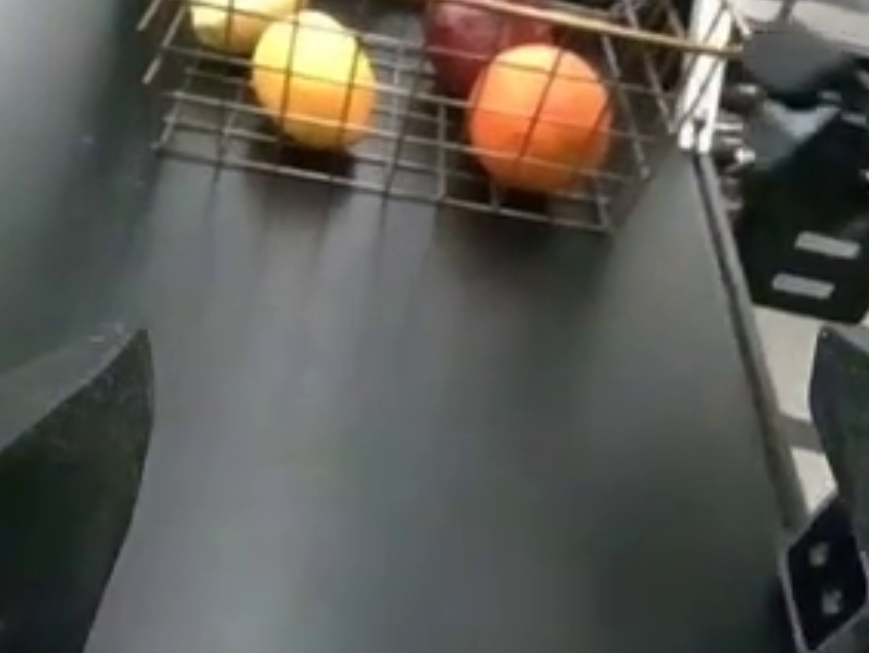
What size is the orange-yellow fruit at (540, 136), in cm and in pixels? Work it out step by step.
Actual size ≈ 7.2 cm
Endpoints: (540, 47), (540, 192)
Size in pixels = 192 − 47 = 145 px
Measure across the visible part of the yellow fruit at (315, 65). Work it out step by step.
Actual size ≈ 6.6 cm
Endpoints: (315, 13), (315, 146)
Size in pixels = 146 − 13 = 133 px
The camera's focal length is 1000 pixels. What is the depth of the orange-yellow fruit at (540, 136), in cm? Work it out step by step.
Distance = focal length × actual size / size in pixels = 1000 × 7.2 / 145 = 49.7 cm
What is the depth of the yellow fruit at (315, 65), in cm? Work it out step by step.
Distance = focal length × actual size / size in pixels = 1000 × 6.6 / 133 = 49.6 cm
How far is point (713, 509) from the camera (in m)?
0.39
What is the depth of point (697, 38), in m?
0.65
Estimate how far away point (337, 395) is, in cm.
39.5
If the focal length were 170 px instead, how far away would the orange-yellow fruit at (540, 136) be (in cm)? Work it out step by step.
Distance = focal length × actual size / size in pixels = 170 × 7.2 / 145 = 8.4 cm
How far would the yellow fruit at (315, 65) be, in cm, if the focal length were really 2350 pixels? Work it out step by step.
Distance = focal length × actual size / size in pixels = 2350 × 6.6 / 133 = 116.6 cm
